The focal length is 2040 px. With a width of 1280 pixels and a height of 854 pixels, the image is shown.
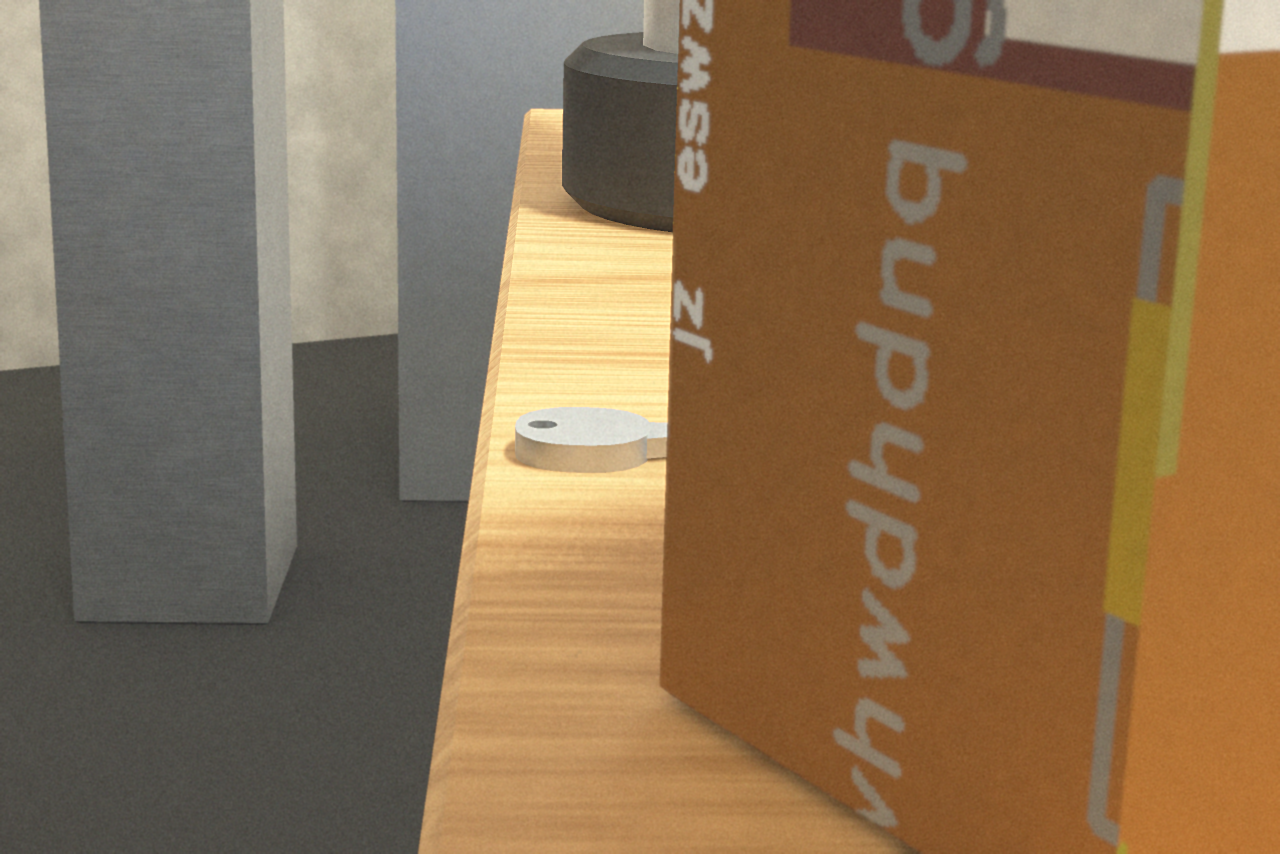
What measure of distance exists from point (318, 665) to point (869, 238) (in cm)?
183.6

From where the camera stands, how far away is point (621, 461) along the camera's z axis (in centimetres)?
26.6

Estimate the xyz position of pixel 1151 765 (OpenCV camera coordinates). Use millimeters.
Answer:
(37, 24, 147)

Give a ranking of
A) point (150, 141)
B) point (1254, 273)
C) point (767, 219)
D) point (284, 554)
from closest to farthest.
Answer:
point (1254, 273) → point (767, 219) → point (150, 141) → point (284, 554)

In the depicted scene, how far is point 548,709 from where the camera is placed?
0.20 metres

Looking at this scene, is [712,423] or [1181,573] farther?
[712,423]

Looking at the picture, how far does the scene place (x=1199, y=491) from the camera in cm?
14.2

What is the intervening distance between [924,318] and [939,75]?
0.02 m

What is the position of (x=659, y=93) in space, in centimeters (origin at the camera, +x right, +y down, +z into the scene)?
(0.4, -6.8, 41.4)

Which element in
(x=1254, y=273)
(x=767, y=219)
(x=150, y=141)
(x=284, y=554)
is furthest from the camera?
(x=284, y=554)

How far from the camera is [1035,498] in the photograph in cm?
14.9

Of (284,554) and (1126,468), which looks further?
(284,554)

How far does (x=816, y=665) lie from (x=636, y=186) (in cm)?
25.8

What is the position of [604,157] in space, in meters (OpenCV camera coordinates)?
(-0.007, -0.056, 0.427)

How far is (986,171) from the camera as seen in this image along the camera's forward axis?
149 mm

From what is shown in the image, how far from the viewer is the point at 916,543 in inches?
6.36

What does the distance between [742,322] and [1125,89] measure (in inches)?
1.92

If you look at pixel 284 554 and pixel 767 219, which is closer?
pixel 767 219

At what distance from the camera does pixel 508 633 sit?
0.21m

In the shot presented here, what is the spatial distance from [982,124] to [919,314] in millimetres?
16

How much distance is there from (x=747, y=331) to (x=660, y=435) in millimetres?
95

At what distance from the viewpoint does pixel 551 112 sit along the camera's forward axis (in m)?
0.60

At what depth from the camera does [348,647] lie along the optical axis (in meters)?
2.00
